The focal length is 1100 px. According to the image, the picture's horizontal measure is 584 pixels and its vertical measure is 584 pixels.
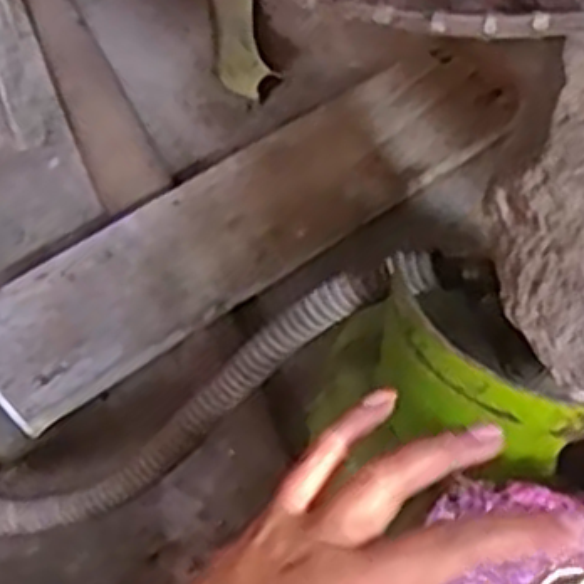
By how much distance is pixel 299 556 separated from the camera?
0.384 metres

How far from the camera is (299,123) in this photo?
3.323 ft

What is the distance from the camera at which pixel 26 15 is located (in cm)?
117.1

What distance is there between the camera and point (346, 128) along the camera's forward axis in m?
1.003

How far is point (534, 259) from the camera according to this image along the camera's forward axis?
1.565 feet

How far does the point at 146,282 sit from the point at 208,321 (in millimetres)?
58

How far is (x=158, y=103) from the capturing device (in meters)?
1.089

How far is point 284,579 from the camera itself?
0.379 meters

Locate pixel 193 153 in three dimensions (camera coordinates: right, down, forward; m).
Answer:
(-0.093, -0.133, 1.055)

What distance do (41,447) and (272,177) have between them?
0.304 meters

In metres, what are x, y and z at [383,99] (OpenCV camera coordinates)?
(0.086, -0.181, 1.027)

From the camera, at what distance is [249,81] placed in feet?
3.531

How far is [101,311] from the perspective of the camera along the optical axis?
0.853 metres

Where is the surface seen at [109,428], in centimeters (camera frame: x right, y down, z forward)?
(-13.6, 10.2, 84.9)

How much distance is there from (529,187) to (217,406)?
0.269 meters

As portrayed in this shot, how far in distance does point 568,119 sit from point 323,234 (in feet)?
1.513
